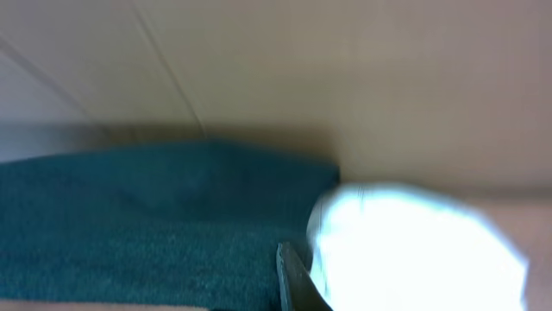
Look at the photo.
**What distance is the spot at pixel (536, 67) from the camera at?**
about 0.271 meters

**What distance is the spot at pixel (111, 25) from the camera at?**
about 0.241 meters

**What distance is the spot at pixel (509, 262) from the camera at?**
about 0.333 meters

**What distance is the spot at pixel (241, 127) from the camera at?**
about 0.380 meters

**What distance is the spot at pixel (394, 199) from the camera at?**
about 0.394 meters

